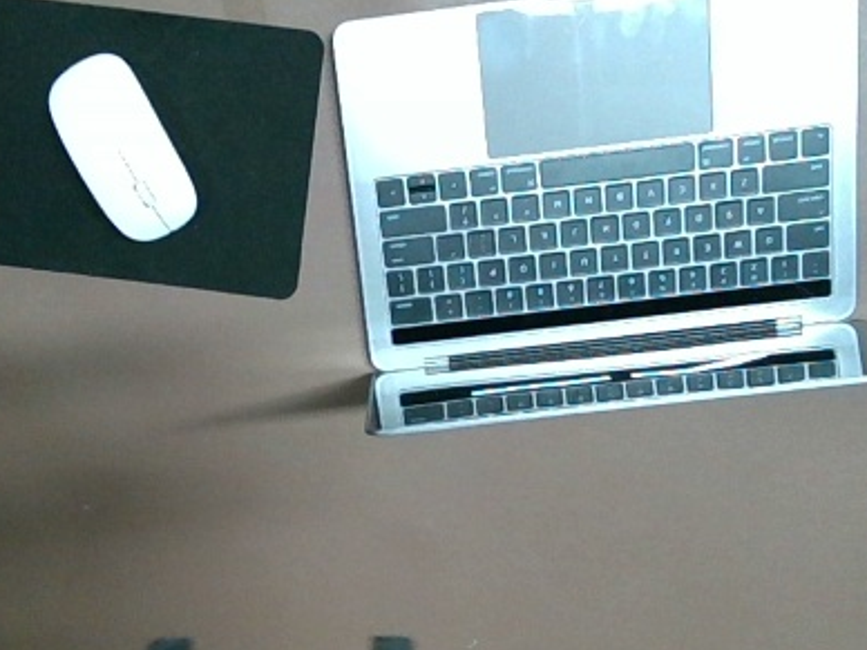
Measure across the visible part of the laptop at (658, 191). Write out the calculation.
Physical size ≈ 30.4 cm
Endpoints: (353, 222), (855, 171)
Size in the image = √((855 - 353)² + (222 - 171)²) = 505 px
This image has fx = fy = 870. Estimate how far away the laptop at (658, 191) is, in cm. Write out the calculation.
Depth = focal length · physical size / size in the image = 870 · 30.4 / 505 = 52.4 cm
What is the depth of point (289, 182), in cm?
53.0
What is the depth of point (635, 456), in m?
0.563
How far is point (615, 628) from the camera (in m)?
0.589
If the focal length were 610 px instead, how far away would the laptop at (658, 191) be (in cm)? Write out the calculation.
Depth = focal length · physical size / size in the image = 610 · 30.4 / 505 = 36.7 cm
